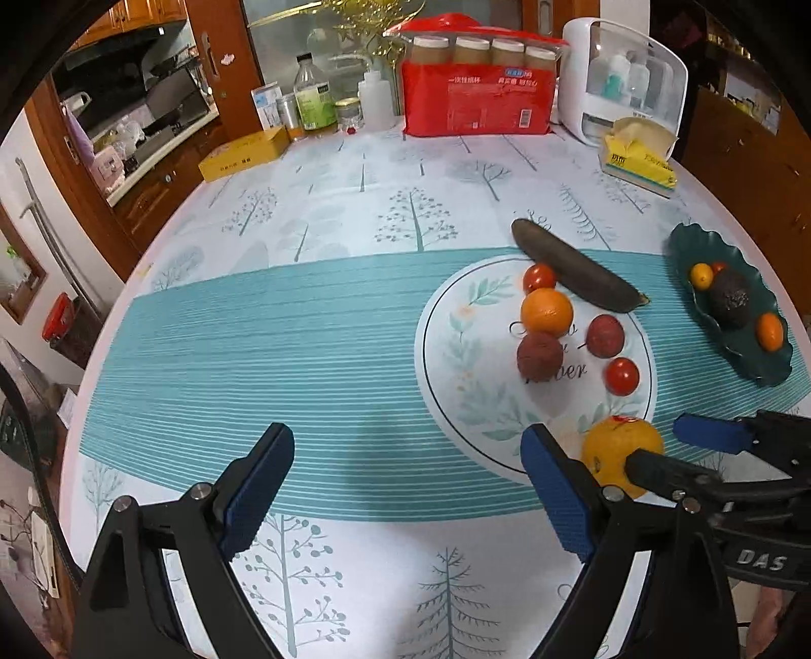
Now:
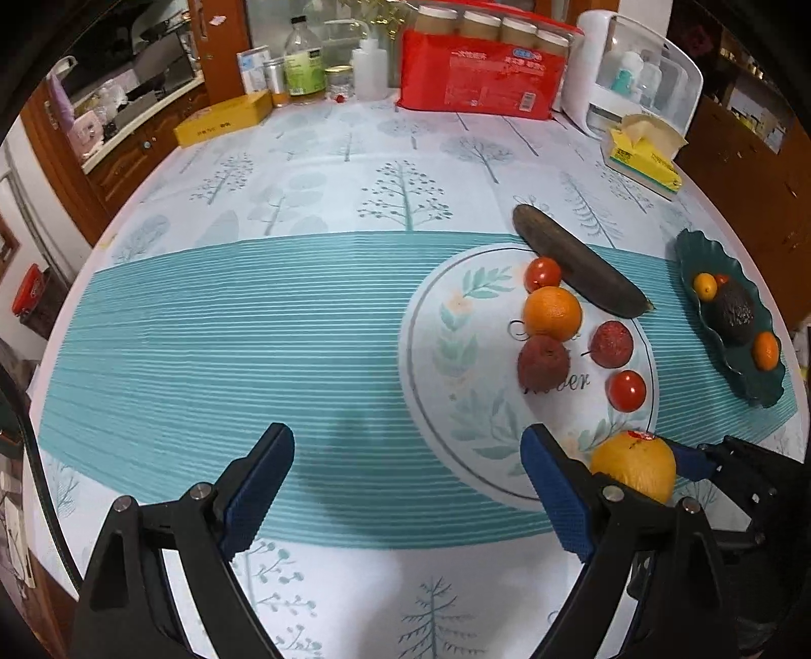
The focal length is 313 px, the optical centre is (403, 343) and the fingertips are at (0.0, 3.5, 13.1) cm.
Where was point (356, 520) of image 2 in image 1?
[378, 496]
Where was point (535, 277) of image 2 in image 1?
[530, 282]
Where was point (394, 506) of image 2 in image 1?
[412, 483]
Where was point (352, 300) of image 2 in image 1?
[372, 313]
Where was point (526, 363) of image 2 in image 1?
[523, 357]
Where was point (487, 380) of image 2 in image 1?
[491, 374]
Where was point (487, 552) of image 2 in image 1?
[497, 524]
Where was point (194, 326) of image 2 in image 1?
[231, 341]
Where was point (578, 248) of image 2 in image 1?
[570, 253]
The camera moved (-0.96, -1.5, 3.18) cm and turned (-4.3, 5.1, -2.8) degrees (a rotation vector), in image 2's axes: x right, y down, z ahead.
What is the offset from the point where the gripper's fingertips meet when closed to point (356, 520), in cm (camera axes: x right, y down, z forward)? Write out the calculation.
In image 1: (378, 496)
Lens distortion: too large to triangulate
Estimated depth: about 14.6 cm
Right of the camera: about -2.5 cm
Down from the camera: about 9.4 cm
Offset = (right, down, depth) - fingertips = (-2.5, 9.4, 14.6) - (0.0, 3.5, 13.1) = (-2.5, 5.9, 1.5) cm
Would the fingertips close on that exact spot? no
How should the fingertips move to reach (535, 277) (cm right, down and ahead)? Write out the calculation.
In image 1: (530, 282)
Lens distortion: small
Corrected for the turn = (530, 282) rotated by (4.3, -5.1, 2.8) degrees = (504, 265)
Disparity in x = 504 - 535 = -31 px
Pixels from centre = 504 - 403 = 101 px
Depth = (focal length * move right - pixels from centre * move ahead) / disparity = (313 * (-0.96) - 101 * 3.18) / (-31) = (-300.48 - 321.18) / (-31) = -621.66 / (-31) = 20.1 cm
Right of the camera: about 9.1 cm
Down from the camera: about -4.6 cm
Offset = (right, down, depth) - fingertips = (9.1, -4.6, 20.1) - (0.0, 3.5, 13.1) = (9.1, -8.1, 7.0) cm
Would the fingertips close on that exact spot? no
